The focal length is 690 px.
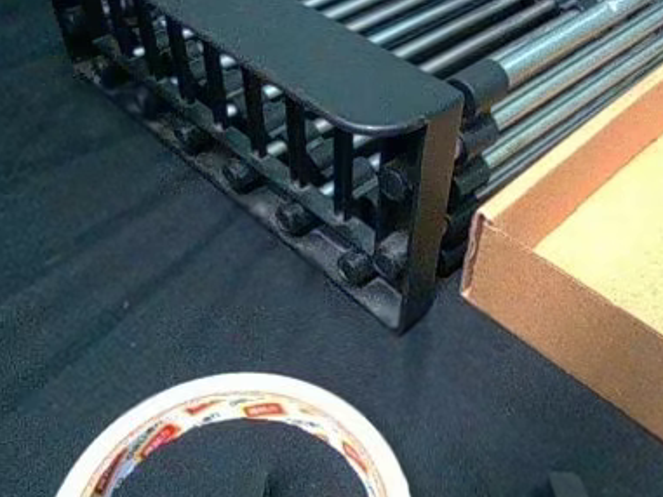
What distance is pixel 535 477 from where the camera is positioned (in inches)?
7.33

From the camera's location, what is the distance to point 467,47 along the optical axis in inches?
12.79

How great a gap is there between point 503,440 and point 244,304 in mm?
96

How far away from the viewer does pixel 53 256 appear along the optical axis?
0.250 meters

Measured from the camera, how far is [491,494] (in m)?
0.183

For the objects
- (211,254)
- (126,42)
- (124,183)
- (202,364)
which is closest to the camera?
(202,364)

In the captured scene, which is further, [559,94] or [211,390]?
[559,94]

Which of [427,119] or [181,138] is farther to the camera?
[181,138]

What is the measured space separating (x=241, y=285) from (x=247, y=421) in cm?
5.4

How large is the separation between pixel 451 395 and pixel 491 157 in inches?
2.94

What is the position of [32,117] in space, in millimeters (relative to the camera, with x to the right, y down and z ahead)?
(-129, -57, 310)

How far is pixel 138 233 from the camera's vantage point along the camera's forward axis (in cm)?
25.8

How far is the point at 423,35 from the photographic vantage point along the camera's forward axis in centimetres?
33.6

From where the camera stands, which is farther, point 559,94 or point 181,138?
point 181,138

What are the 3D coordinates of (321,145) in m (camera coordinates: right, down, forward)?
(-0.004, -0.040, 0.272)

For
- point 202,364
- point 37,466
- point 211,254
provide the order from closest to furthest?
point 37,466 < point 202,364 < point 211,254

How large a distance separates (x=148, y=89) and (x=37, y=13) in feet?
0.403

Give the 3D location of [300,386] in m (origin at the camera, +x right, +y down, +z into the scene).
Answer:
(-0.009, 0.040, 0.198)

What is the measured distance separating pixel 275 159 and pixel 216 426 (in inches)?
3.98

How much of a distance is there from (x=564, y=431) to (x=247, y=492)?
93 millimetres

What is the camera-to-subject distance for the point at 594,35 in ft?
0.710

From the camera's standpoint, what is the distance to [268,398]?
0.198 meters

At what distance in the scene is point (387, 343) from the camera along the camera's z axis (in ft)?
0.722
